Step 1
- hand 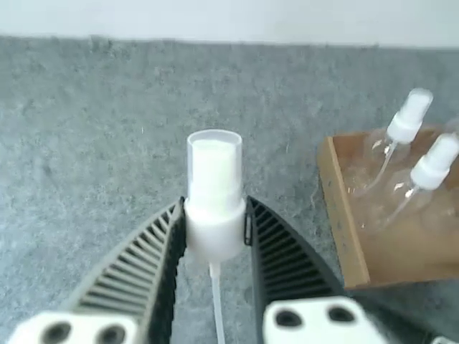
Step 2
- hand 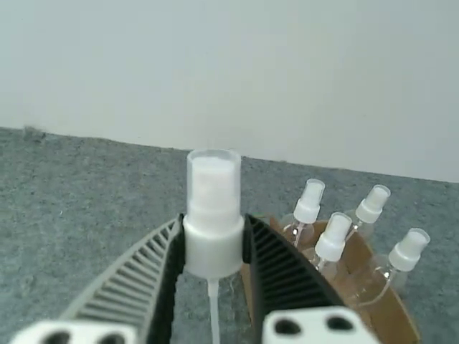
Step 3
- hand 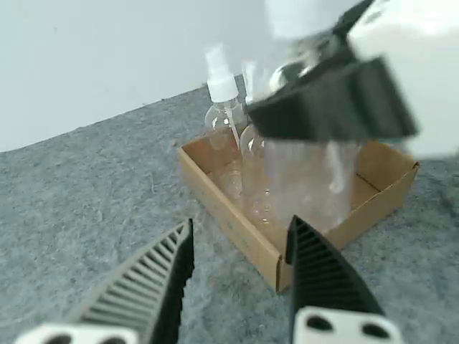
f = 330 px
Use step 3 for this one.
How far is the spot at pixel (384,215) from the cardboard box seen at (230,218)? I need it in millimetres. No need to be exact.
132mm
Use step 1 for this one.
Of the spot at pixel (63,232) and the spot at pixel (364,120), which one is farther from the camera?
the spot at pixel (364,120)
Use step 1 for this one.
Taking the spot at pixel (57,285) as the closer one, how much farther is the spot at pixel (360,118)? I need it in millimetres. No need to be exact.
131mm
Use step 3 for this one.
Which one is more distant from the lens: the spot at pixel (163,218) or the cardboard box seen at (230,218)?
the spot at pixel (163,218)
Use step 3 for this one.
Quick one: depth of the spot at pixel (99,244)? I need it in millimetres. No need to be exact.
283mm
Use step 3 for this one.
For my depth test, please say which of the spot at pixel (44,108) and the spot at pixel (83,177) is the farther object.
the spot at pixel (44,108)
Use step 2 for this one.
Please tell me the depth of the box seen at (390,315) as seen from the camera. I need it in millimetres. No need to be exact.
328mm
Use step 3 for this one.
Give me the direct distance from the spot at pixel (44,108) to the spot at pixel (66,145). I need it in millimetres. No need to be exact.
78mm
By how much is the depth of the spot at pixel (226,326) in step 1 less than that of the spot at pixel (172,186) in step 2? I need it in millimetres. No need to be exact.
126mm
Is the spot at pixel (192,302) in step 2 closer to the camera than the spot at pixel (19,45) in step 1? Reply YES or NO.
YES
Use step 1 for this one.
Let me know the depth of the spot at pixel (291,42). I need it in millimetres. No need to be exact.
492mm
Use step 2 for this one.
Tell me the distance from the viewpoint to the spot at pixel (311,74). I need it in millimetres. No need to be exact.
464mm
